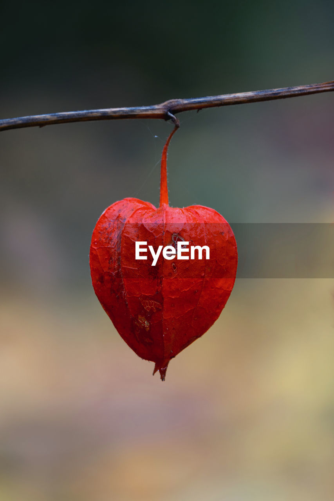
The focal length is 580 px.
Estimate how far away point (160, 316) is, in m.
0.18
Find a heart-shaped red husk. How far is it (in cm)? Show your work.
Position in the image: (164, 284)
Opposite edges: (164, 379), (170, 136)
Apparent span = sqrt((170 - 164)^2 + (379 - 136)^2) = 243 px
True span: about 7.4 cm
Depth = focal length * true span / apparent span = 580 * 7.4 / 243 = 17.7 cm
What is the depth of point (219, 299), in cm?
18.4
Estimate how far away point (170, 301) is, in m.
0.17
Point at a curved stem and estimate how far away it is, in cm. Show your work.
Position in the image: (165, 164)
Opposite edges: (160, 206), (173, 115)
Apparent span = sqrt((173 - 160)^2 + (206 - 115)^2) = 92 px
True span: about 2.9 cm
Depth = focal length * true span / apparent span = 580 * 2.9 / 92 = 18.3 cm
